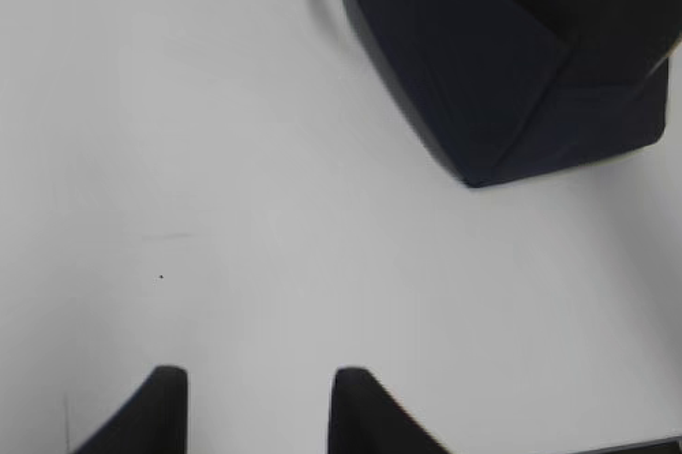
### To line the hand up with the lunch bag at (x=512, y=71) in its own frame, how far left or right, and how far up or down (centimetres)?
right by 13.4 centimetres / up by 3.4 centimetres

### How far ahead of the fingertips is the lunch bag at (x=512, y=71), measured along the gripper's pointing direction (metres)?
0.268 metres

